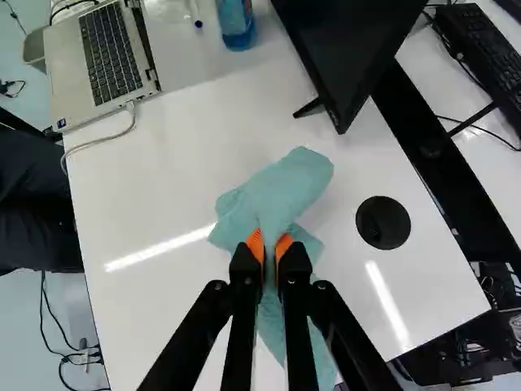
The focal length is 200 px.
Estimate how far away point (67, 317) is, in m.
1.04
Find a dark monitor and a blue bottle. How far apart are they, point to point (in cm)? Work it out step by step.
Dark monitor: pixel (346, 41), depth: about 22.6 cm
Blue bottle: pixel (237, 24), depth: about 36.3 cm
Gap across the image: about 21.1 cm
Depth gap = 36.3 - 22.6 = 13.7 cm
Distance = sqrt(gap across the image^2 + depth gap^2) = sqrt(21.1^2 + 13.7^2) = 25.2 cm
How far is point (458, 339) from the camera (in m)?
0.79
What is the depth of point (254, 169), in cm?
35.2
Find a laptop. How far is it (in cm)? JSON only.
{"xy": [107, 61], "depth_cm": 39.6}
